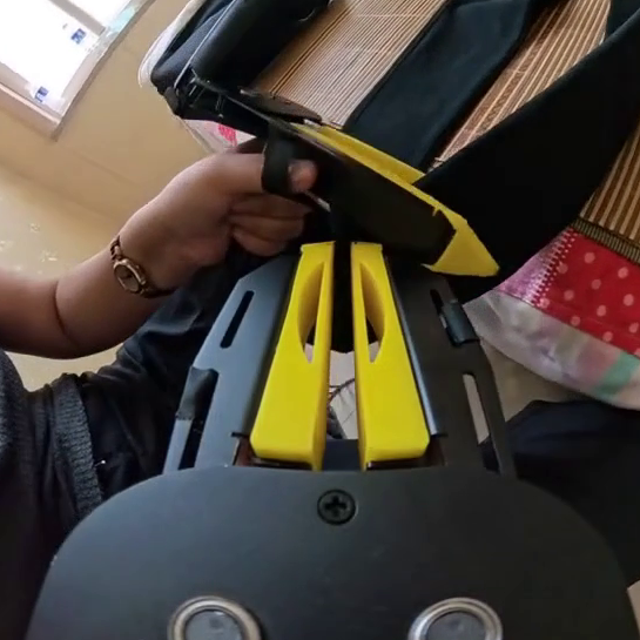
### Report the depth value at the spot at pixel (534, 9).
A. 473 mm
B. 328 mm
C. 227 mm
C

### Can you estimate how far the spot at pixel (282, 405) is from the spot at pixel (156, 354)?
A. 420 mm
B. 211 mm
A

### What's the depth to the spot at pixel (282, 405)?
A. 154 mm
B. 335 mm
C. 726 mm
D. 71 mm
D

